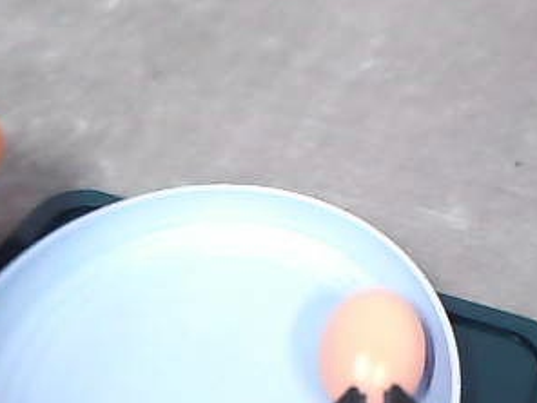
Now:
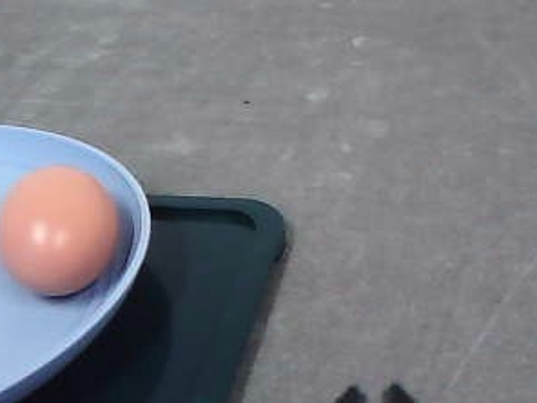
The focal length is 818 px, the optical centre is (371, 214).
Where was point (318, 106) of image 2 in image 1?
out of view
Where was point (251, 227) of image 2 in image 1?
[535, 358]
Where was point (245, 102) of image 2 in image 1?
[518, 163]
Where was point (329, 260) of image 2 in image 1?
out of view
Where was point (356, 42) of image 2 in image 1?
out of view
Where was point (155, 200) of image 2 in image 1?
[442, 299]
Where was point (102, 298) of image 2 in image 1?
out of view
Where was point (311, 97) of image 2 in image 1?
out of view
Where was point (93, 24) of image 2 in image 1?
[361, 15]
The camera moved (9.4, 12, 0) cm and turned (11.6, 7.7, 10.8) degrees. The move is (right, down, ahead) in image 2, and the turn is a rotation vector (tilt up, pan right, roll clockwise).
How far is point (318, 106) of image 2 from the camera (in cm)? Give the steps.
Same point in image 1: out of view, so can't triangulate
Depth ~ 46.1 cm
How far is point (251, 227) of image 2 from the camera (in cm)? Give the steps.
Same point in image 1: (535, 358)
Lens distortion: small
Corrected for the turn = (535, 358) rotated by (-11.6, -7.7, -10.8) degrees = (470, 507)
Parallax in y = 507 - 227 = 280 px
Pixels from centre = 507 - 214 = 293 px
Depth = (focal length * move down - pixels from centre * move ahead) / parallax = (818 * 12 - 293 * 0) / 280 = (9816 - 0) / 280 = 9816 / 280 = 35.1 cm
